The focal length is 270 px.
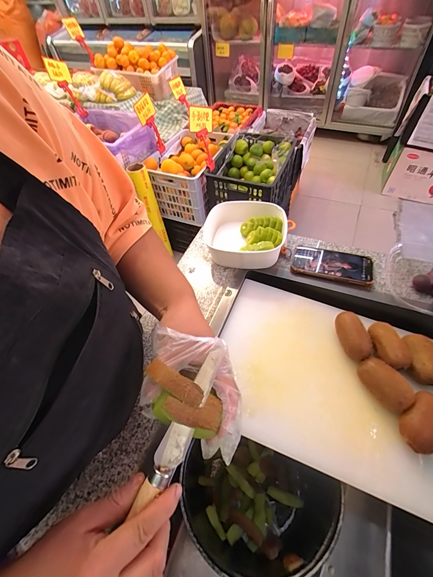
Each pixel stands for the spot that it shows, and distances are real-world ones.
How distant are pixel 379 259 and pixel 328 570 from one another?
550 mm

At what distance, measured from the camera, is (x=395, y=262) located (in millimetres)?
530

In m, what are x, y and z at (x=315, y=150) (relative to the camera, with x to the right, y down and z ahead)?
(0.863, -1.193, 2.298)

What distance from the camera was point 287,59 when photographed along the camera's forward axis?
6.519 ft

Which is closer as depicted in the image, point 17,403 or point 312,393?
point 17,403

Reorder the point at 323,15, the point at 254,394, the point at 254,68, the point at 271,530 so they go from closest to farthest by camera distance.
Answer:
the point at 254,394, the point at 271,530, the point at 323,15, the point at 254,68

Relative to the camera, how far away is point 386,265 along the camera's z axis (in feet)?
1.750

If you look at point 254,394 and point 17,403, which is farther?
point 254,394

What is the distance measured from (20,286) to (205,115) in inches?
51.57

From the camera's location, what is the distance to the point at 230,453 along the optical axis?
0.868ft

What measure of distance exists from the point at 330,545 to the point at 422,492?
14.1 cm

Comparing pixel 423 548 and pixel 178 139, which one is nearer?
pixel 423 548

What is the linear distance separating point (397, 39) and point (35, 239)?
6.286 ft

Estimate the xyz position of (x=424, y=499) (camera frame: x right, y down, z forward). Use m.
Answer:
(0.268, 0.272, 0.349)

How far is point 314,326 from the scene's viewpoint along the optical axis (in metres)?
0.495

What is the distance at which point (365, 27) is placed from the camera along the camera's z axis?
4.512 feet

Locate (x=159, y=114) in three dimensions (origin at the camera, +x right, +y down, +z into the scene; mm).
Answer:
(-347, -1076, 1660)

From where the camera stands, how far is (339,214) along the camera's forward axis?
189.1 cm

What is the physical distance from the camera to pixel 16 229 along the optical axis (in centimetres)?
18.9

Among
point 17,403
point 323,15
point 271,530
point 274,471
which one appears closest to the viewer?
point 17,403

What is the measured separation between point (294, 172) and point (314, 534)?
167.2cm

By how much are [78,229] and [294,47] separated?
2432mm

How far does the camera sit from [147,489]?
0.237 meters
